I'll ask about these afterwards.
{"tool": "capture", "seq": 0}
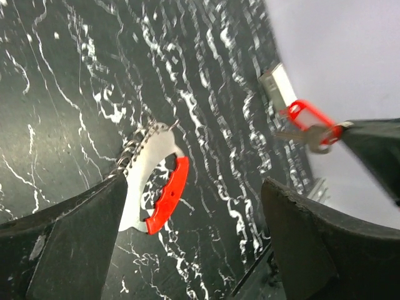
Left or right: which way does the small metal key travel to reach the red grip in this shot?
left
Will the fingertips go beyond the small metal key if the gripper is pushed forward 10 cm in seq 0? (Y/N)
Y.
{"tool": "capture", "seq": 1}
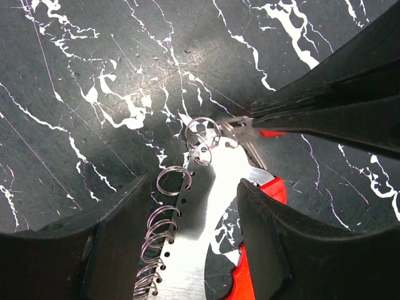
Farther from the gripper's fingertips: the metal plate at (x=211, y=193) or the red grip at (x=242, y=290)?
red grip
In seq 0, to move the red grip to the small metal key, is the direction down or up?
up
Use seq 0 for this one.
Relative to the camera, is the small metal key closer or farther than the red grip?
closer
